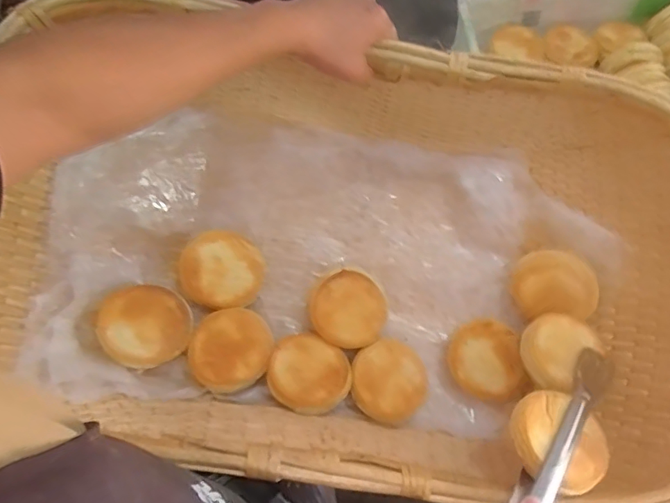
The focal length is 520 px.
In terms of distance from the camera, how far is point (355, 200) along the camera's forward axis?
73.8 centimetres

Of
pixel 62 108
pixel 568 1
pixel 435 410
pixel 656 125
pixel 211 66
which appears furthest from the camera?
pixel 568 1

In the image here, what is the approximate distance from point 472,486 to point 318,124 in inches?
19.08

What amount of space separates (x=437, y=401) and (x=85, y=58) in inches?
21.38

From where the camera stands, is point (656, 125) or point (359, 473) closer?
point (359, 473)

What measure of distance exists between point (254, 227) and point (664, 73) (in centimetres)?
75.4

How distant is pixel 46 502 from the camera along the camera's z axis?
253 mm

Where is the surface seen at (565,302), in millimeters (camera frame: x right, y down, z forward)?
(293, 65, 638)

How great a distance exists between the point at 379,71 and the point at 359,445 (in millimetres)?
425

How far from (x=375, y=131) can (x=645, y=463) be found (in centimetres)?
51.0

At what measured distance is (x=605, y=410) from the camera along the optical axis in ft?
2.00

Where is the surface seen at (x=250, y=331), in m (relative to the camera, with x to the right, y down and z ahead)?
(-0.103, 0.098, 0.640)

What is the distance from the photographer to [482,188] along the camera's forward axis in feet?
2.29

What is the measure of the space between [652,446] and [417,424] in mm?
267

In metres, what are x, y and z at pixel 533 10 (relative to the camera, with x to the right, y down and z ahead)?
(0.380, -0.461, 0.970)

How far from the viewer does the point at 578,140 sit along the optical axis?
0.66 metres

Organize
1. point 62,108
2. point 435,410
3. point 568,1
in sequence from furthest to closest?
point 568,1
point 435,410
point 62,108

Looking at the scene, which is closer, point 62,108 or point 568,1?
point 62,108

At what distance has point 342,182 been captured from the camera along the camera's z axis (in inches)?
28.87

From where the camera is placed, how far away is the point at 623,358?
2.022ft

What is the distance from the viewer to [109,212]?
0.64m

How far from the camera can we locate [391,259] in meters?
0.72

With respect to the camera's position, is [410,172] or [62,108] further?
[410,172]
